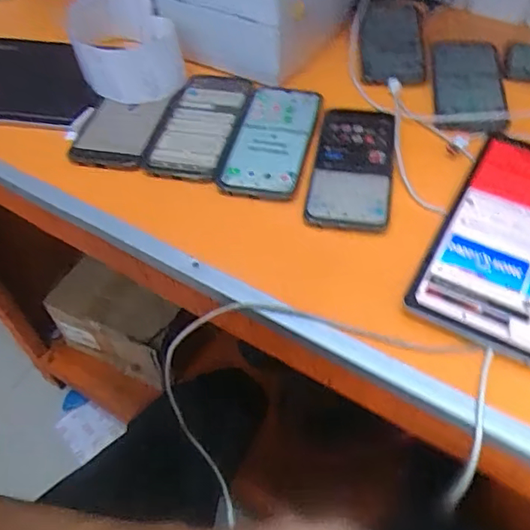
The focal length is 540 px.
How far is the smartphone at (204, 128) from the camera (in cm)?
58.5
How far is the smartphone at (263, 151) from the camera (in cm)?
56.5
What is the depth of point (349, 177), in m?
0.535
